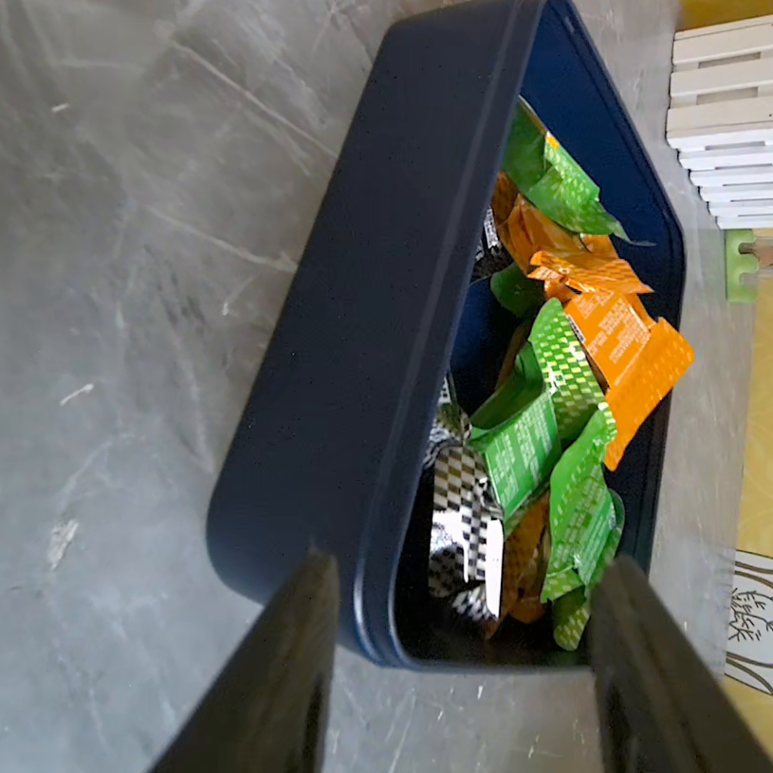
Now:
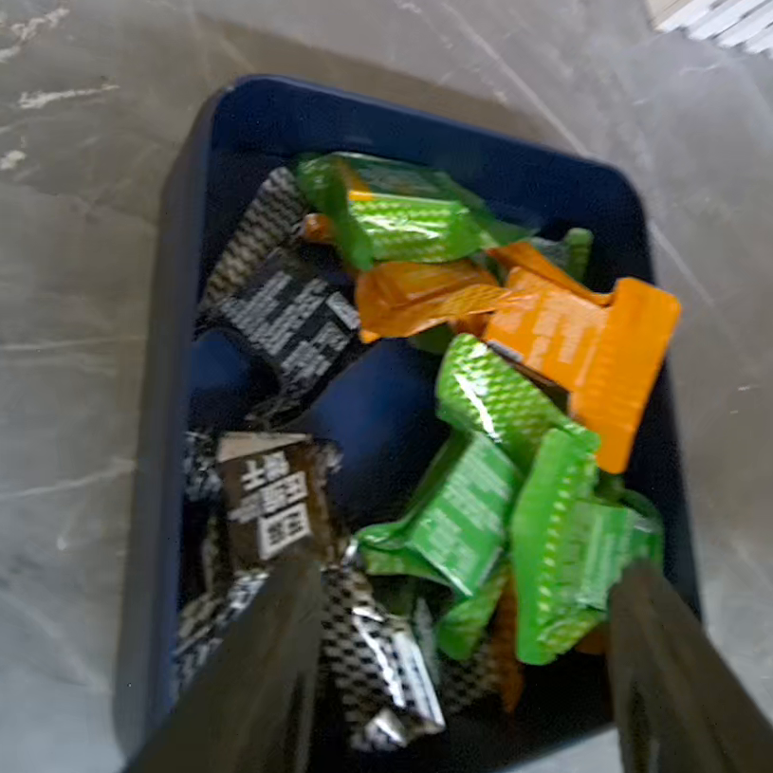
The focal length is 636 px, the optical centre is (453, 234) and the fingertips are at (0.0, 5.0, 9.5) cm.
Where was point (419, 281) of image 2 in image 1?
[554, 236]
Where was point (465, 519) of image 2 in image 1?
[519, 453]
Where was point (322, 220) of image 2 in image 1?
[508, 145]
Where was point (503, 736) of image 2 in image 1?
[477, 648]
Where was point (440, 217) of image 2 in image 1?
[582, 193]
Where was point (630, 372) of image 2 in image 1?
[642, 393]
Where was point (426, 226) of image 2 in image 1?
[573, 194]
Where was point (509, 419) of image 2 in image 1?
[561, 388]
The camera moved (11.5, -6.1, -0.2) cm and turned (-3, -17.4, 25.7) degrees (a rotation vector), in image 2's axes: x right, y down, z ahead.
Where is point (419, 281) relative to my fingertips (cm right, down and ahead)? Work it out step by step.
Same point in image 1: (554, 236)
Lens distortion: small
Corrected for the turn = (554, 236) rotated by (3, 17.4, -25.7) degrees = (744, 108)
Shift in x = 744 - 419 = 325 px
Pixels from centre = 744 - 453 = 291 px
Depth = (focal length * move right - pixels from centre * move ahead) / shift = (636 * 11.5 - 291 * (-0.2)) / 325 = (7314 - (-58.2)) / 325 = 7372.2 / 325 = 22.7 cm
Right of the camera = (x - centre x) * depth / focal length = (419 - 453) * 22.7 / 636 = -1.2 cm
Down from the camera = (y - centre y) * depth / focal length = (281 - 234) * 22.7 / 636 = 1.7 cm
From the fingertips = (right, down, depth) - fingertips = (-1.2, 1.7, 22.7) - (0.0, 5.0, 9.5) = (-1.2, -3.3, 13.2) cm
Would closing now pinch that exact spot? no
